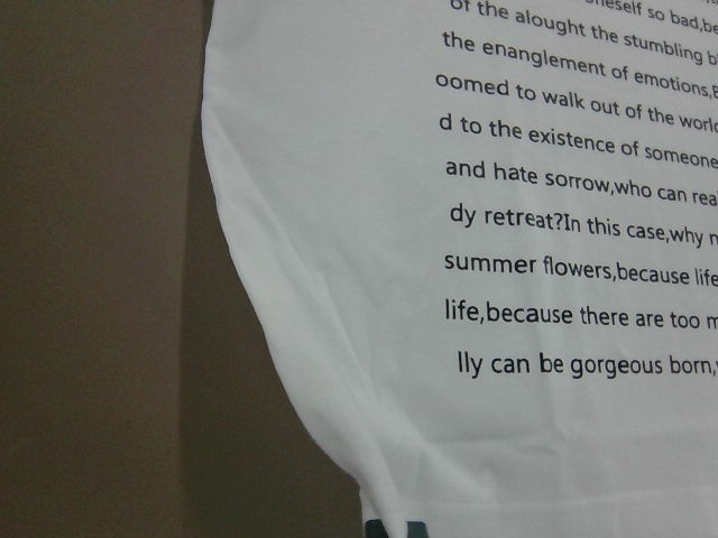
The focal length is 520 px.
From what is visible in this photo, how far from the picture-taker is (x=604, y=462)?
23.1 centimetres

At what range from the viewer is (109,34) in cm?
21.3

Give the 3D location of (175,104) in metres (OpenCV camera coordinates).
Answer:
(-0.076, -0.069, 0.214)

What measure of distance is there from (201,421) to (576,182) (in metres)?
0.206

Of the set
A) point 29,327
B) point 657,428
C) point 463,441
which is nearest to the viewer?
point 29,327

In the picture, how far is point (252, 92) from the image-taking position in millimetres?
223

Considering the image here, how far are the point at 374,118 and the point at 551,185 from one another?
0.093 metres

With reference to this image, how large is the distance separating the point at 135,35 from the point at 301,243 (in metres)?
0.111

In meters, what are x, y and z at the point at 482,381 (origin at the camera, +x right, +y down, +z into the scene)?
(0.053, 0.047, 0.224)

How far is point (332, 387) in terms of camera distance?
0.178 metres

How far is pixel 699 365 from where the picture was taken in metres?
0.258

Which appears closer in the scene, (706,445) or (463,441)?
(463,441)

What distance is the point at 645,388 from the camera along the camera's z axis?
9.69 inches

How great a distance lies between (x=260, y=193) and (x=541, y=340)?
0.458 feet

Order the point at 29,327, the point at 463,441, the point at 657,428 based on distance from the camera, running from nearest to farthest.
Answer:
the point at 29,327
the point at 463,441
the point at 657,428

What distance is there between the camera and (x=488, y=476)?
8.48 inches

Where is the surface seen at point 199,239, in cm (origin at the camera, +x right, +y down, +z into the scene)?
(-6.3, -1.3, 20.6)

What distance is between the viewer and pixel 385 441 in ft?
0.659

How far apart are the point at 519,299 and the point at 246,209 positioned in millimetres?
128

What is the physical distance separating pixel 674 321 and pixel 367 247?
0.162 metres

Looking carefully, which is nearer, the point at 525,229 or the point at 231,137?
the point at 231,137

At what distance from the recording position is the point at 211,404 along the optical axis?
19.4 cm

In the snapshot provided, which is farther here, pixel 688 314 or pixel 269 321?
pixel 688 314
